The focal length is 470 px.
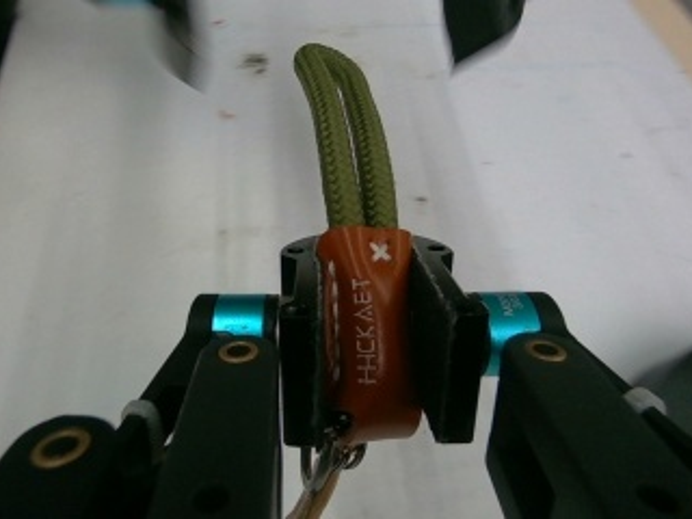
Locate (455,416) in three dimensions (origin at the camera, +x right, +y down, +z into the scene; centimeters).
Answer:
(1.8, 2.6, 8.0)

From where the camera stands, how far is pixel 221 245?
0.255 m

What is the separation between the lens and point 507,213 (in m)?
0.297

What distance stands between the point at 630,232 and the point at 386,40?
0.222 metres

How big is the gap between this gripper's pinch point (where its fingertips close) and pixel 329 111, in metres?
0.044

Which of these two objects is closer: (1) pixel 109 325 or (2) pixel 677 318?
(1) pixel 109 325

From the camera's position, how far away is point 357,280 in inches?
3.65

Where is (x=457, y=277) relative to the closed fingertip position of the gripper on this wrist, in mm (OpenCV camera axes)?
(61, 4, 155)

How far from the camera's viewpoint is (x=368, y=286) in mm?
92

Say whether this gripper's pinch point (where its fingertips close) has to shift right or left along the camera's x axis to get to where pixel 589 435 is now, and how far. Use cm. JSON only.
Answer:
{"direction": "right", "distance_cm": 2.7}

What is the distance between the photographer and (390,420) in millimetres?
88

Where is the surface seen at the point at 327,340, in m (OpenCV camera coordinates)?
(-0.004, 0.015, 0.088)

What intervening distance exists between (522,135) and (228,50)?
21.9cm

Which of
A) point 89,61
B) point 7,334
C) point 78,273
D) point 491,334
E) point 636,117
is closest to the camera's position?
point 491,334

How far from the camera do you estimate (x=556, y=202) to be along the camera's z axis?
30.7cm

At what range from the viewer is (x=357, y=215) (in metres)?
0.101

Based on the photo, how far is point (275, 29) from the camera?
359 millimetres

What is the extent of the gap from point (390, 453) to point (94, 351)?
0.481ft

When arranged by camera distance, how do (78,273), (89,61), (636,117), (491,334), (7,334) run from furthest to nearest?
(636,117) → (89,61) → (78,273) → (7,334) → (491,334)

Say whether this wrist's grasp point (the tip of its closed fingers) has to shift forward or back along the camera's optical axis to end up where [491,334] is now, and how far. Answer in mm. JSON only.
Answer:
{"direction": "back", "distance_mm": 34}

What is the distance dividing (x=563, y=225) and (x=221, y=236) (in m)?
0.206

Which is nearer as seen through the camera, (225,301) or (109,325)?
(225,301)

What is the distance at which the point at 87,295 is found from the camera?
0.229m

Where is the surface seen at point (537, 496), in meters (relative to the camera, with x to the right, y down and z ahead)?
(0.025, 0.031, 0.064)

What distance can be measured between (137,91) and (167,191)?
8.9 cm

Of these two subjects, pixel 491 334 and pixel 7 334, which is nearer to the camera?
pixel 491 334

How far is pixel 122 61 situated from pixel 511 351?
342mm
